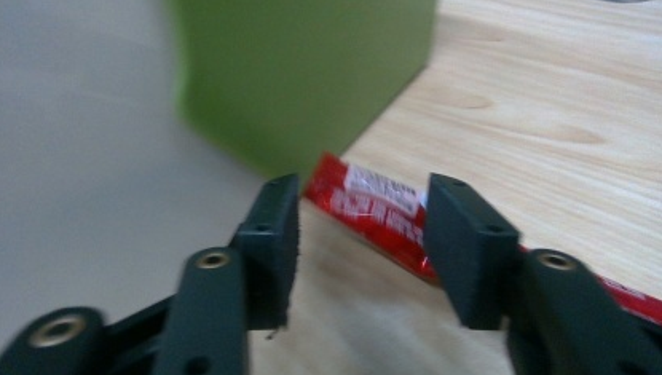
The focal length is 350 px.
- Between point 184,26 and point 627,248, which is nearer the lens?
- Point 184,26.
- Guess how far point 316,80 is from the lens. A rough figure will do.
- Around 12 centimeters.
- Find the distance between point 482,50 and the camera. A rough figure will do.
- Around 21 centimeters.
